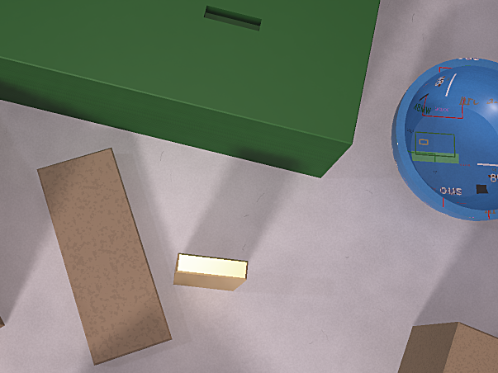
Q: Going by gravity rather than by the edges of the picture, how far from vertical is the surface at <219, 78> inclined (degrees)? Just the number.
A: 90
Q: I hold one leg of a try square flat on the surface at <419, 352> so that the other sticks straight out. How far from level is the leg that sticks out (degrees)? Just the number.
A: 0
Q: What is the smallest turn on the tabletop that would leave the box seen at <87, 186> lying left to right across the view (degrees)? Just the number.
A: 71
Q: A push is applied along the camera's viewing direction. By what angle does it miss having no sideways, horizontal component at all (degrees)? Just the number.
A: 15
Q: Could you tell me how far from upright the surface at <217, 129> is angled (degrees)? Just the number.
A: 0
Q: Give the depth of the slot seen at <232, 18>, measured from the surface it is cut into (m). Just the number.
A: 0.007
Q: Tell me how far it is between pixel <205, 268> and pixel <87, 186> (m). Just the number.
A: 0.085
